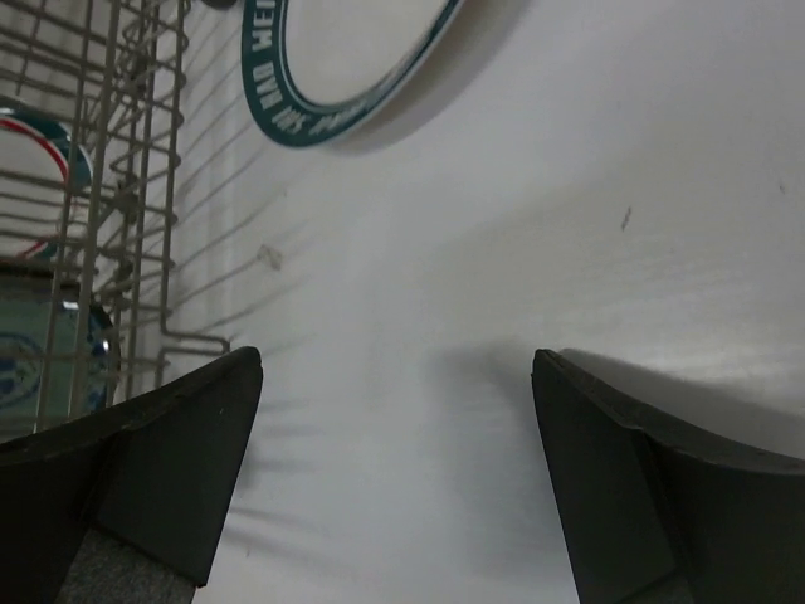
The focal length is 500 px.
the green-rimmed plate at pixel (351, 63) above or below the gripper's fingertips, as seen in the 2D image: above
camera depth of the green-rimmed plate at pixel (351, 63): 9.1 inches
